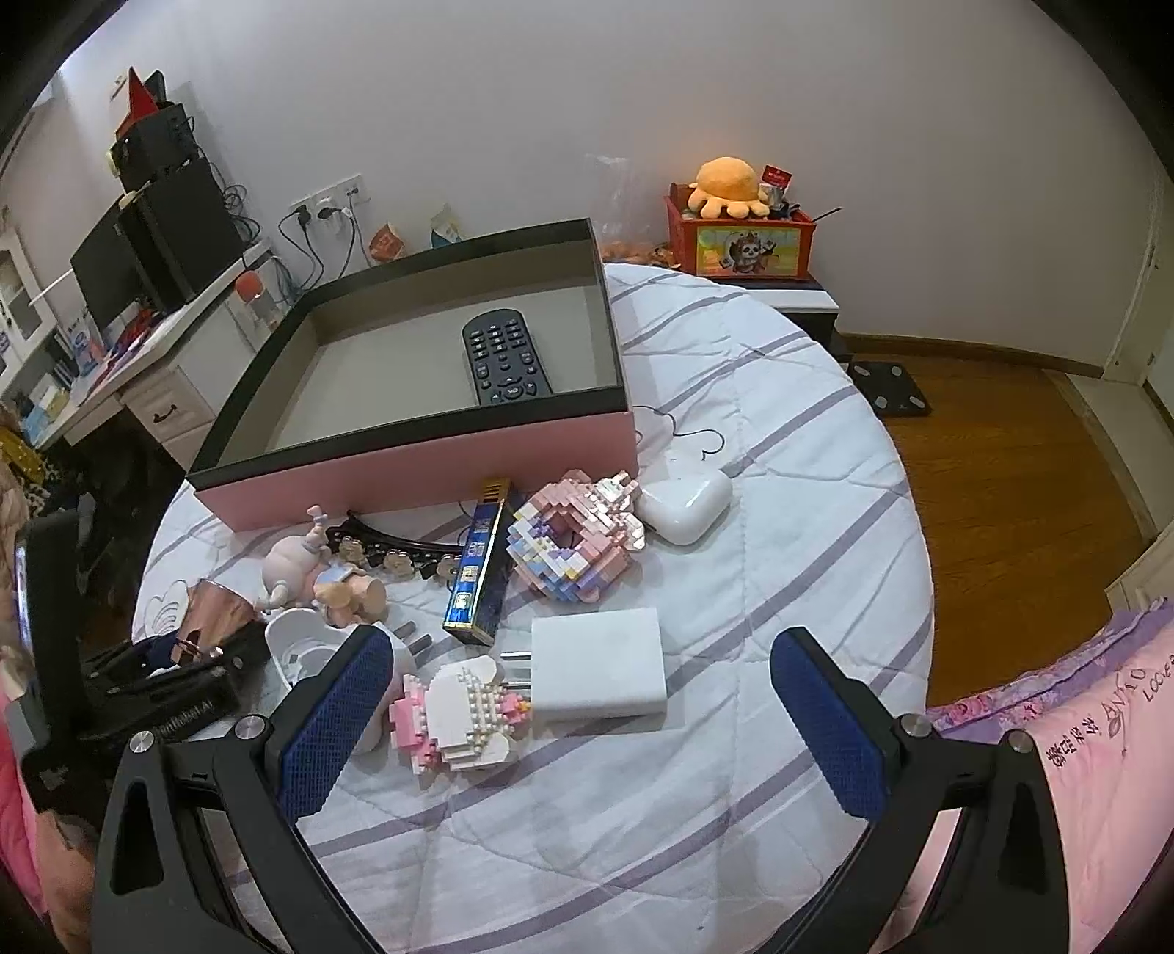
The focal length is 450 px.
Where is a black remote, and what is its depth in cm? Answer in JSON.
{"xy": [503, 356], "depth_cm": 27.5}
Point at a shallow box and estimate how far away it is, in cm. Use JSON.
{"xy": [356, 409], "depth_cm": 30.0}
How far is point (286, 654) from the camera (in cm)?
15.4
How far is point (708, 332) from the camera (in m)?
0.29
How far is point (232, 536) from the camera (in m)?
0.25
